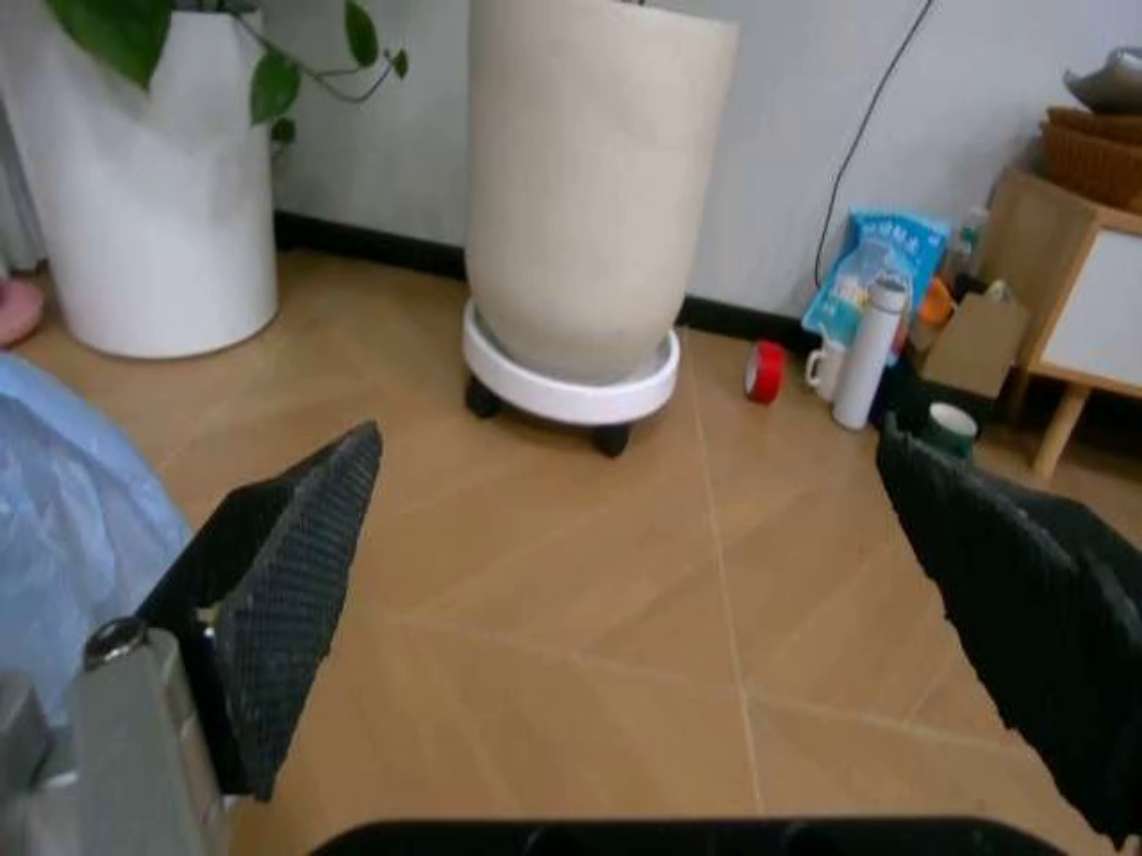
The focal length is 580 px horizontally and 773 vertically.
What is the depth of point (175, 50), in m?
0.831
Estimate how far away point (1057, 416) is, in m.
1.134
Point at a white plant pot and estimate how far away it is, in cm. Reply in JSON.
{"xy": [596, 93], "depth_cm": 73.7}
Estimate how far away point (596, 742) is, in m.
0.623
